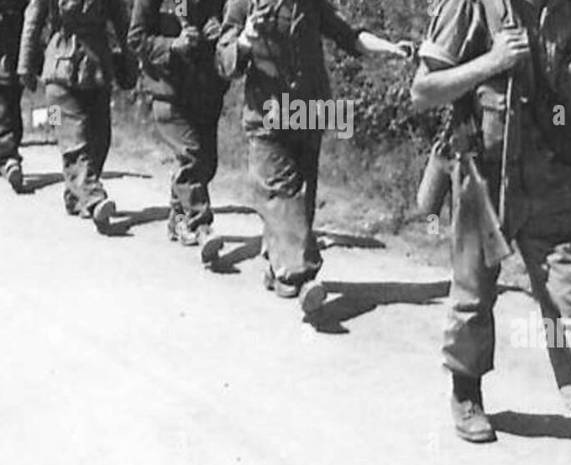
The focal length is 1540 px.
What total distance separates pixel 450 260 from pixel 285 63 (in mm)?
1141

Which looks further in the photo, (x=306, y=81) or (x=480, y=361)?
(x=306, y=81)

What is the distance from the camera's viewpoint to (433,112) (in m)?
6.96

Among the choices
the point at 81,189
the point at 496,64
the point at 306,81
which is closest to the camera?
the point at 496,64

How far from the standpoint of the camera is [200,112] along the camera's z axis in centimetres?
753

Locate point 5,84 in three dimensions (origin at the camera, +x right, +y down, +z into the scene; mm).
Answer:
(-1545, -817, 8470)

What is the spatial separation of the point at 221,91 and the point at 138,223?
2.54 ft

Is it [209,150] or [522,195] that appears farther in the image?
[209,150]

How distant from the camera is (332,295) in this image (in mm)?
6696

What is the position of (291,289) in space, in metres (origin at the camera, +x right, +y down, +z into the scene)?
(0.03, 0.25, 6.68)

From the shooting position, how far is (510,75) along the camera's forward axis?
524 centimetres

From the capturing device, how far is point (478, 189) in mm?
5369

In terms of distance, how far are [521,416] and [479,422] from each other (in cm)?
21

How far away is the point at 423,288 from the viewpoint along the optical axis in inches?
265

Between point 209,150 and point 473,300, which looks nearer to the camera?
point 473,300

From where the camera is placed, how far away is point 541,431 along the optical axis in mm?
5609

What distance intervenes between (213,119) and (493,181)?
2.49 m

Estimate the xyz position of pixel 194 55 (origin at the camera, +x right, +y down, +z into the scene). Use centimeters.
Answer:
(-44, -86, 745)

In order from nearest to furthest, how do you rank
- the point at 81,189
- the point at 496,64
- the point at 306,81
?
the point at 496,64 < the point at 306,81 < the point at 81,189

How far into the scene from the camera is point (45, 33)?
319 inches

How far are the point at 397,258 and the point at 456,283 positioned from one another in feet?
5.05

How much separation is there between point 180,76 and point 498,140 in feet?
8.44

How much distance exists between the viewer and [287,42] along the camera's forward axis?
655 cm
